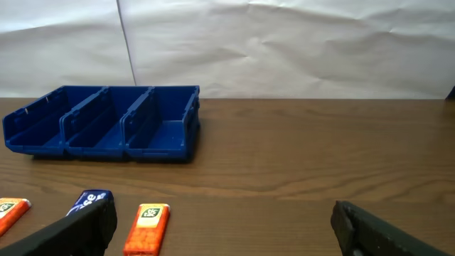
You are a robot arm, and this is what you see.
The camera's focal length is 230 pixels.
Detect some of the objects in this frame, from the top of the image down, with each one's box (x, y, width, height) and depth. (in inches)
- blue plastic bin: [3, 86, 196, 74]; 16.3 in
- orange tic tac box: [124, 203, 46, 53]; 10.0 in

